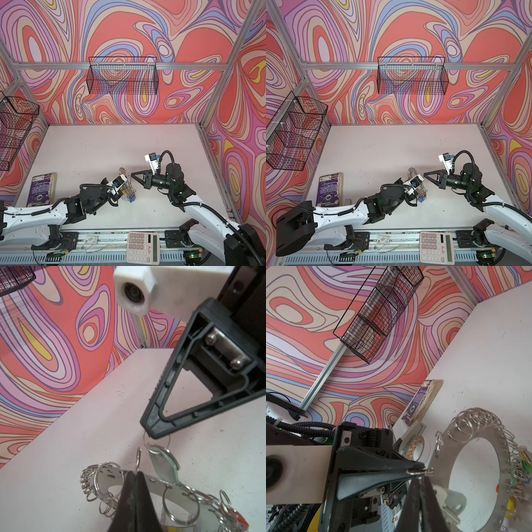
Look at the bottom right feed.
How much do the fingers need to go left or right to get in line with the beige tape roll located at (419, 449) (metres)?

left 0.004 m

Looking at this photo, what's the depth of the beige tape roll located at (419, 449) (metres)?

0.460 m

